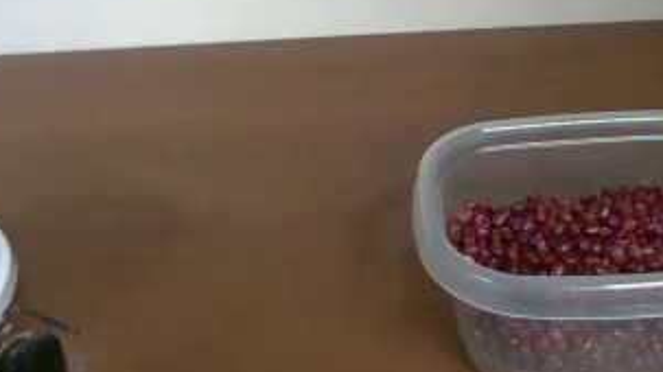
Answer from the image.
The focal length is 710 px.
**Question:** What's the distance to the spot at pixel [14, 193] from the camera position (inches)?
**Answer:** 18.0

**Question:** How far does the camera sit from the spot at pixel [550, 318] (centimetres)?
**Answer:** 24.3

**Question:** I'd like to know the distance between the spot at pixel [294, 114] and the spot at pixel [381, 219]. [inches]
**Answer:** 5.5

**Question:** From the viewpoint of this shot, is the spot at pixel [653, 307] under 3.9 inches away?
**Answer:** No.

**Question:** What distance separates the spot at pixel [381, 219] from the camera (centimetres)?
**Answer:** 40.0

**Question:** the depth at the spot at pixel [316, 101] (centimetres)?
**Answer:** 52.2

